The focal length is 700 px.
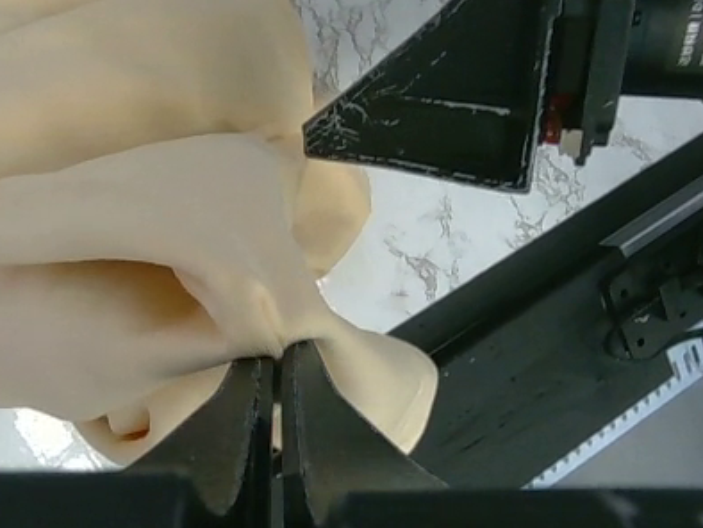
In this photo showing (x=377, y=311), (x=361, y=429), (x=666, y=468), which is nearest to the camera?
(x=361, y=429)

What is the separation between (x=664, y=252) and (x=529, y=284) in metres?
0.103

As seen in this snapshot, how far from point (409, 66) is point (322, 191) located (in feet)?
0.448

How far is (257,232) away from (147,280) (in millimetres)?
29

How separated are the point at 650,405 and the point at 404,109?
1.264 ft

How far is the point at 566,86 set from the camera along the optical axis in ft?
0.779

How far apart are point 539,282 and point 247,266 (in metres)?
0.369

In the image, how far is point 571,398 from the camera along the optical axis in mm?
496

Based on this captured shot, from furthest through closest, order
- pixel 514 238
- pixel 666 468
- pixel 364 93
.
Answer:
pixel 666 468 > pixel 514 238 > pixel 364 93

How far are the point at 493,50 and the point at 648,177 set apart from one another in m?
0.321

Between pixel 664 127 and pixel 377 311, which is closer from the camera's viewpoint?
pixel 377 311

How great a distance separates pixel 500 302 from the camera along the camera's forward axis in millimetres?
467

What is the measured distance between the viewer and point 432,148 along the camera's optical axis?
0.235 metres

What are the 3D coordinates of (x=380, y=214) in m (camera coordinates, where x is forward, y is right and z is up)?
(0.419, 0.017, 0.029)

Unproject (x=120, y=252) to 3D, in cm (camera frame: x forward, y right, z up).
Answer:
(15.1, -5.1, 0.3)

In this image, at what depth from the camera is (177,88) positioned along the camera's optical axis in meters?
0.304

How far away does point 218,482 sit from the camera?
74 millimetres

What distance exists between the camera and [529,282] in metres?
0.474

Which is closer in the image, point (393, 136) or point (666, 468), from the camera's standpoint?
point (393, 136)

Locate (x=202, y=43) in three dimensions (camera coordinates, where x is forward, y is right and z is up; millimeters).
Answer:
(313, -68, 100)

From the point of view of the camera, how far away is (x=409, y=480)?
0.077 m

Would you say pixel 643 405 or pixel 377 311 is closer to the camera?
pixel 377 311

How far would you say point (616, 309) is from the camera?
492mm
